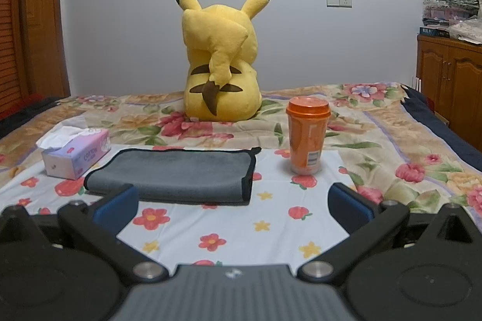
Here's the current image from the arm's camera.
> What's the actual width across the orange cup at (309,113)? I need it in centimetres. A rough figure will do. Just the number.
7
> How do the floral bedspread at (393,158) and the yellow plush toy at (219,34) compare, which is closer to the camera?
floral bedspread
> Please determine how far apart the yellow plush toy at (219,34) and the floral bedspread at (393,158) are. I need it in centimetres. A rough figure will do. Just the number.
56
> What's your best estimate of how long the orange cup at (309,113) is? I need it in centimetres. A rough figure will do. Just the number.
14
